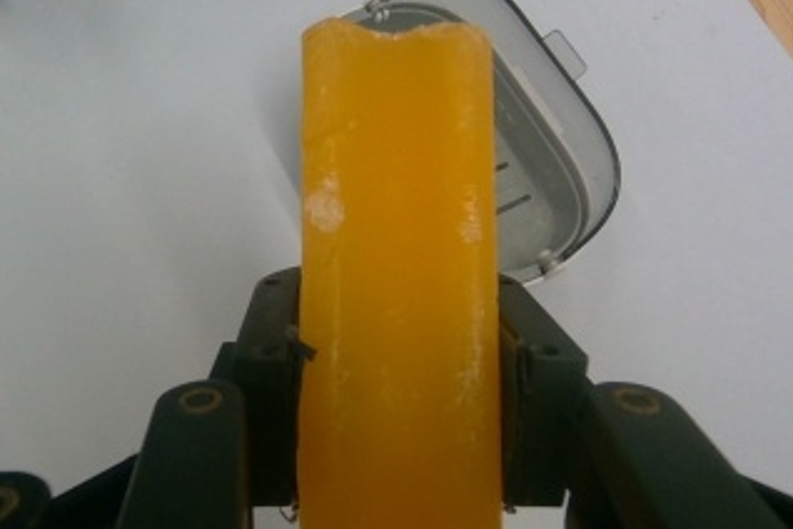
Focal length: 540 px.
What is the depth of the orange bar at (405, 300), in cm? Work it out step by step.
True span ≈ 3.0 cm
Edges: (300, 300), (497, 300)
Span in pixels = 497 - 300 = 197 px
Distance from the camera = focal length · true span / span in pixels = 540 · 3.0 / 197 = 8.2 cm
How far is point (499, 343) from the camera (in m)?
0.082
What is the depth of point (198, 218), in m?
0.236
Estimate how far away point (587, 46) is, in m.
0.272
